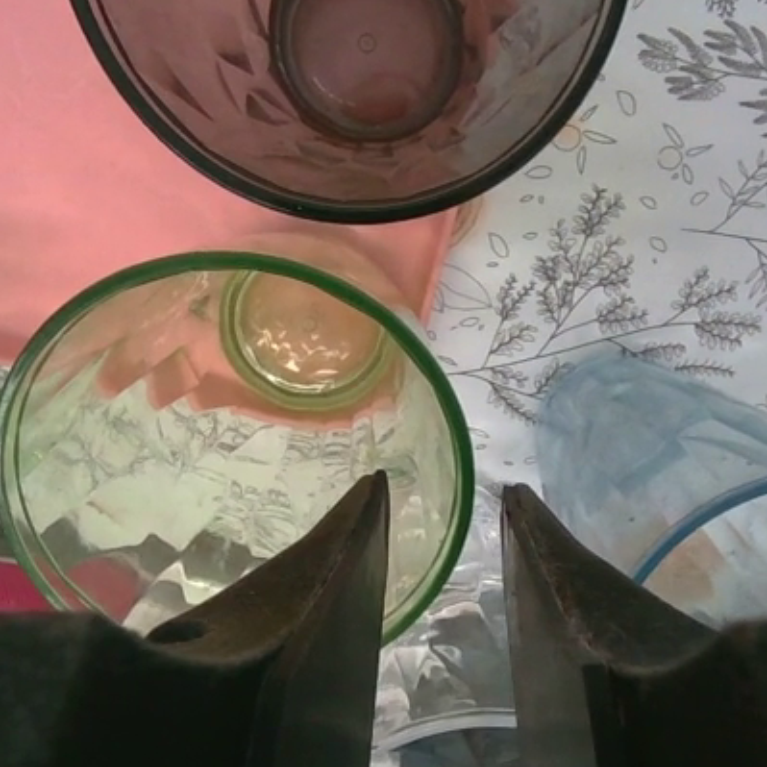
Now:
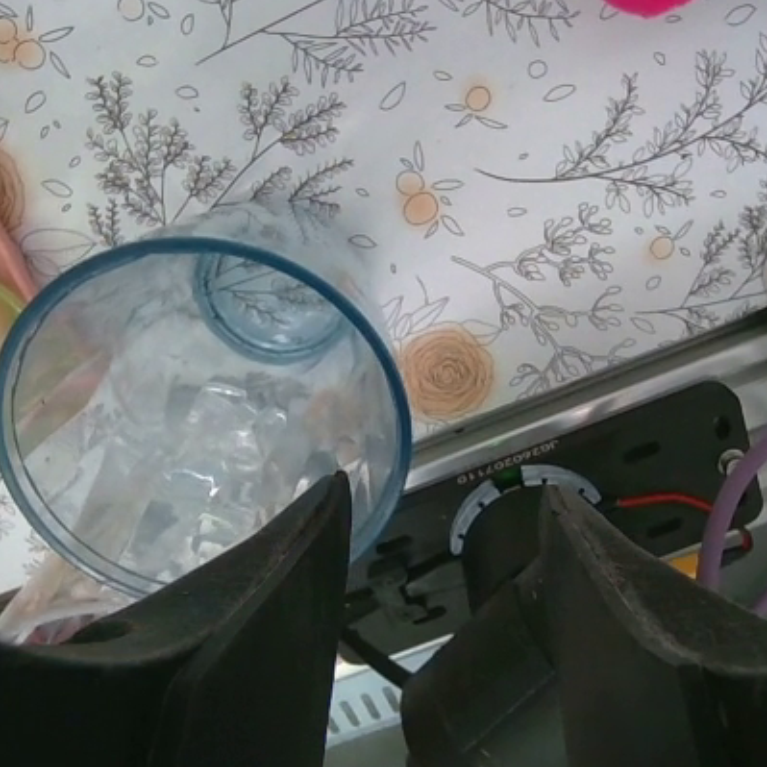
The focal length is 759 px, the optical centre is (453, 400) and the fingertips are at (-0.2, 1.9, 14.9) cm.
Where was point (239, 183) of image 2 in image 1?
[640, 335]
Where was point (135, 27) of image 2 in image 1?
[660, 173]
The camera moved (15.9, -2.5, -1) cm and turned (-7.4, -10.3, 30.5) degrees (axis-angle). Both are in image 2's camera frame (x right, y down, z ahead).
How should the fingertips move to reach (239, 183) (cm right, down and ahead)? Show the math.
In image 1: (640, 335)
Lens distortion: small
With the camera's turn undone = (640, 335) rotated by (7.4, 10.3, -30.5) degrees = (701, 100)
Shift in x = 701 - 239 = 462 px
Pixels from centre = 701 - 453 = 248 px
Depth = (focal length * move right - pixels from centre * move ahead) / shift = (759 * 15.9 - 248 * (-1)) / 462 = (12068.1 - (-248)) / 462 = 12316.1 / 462 = 26.7 cm
Right of the camera = (x - centre x) * depth / focal length = (239 - 453) * 26.7 / 759 = -7.5 cm
Down from the camera = (y - centre y) * depth / focal length = (183 - 400) * 26.7 / 759 = -7.6 cm
Offset = (right, down, depth) - fingertips = (-7.5, -7.6, 26.7) - (-0.2, 1.9, 14.9) = (-7.3, -9.5, 11.8) cm
Would closing now pinch that exact spot? no
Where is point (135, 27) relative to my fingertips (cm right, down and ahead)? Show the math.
In image 1: (660, 173)
Lens distortion: small
With the camera's turn undone = (660, 173) rotated by (7.4, 10.3, -30.5) degrees = (633, -72)
Shift in x = 633 - 135 = 498 px
Pixels from centre = 633 - 453 = 180 px
Depth = (focal length * move right - pixels from centre * move ahead) / shift = (759 * 15.9 - 180 * (-1)) / 498 = (12068.1 - (-180)) / 498 = 12248.1 / 498 = 24.6 cm
Right of the camera ~ -10.5 cm
Down from the camera ~ -12.3 cm
Offset = (right, down, depth) - fingertips = (-10.5, -12.3, 24.6) - (-0.2, 1.9, 14.9) = (-10.3, -14.2, 9.7) cm
Would closing now pinch that exact spot? no
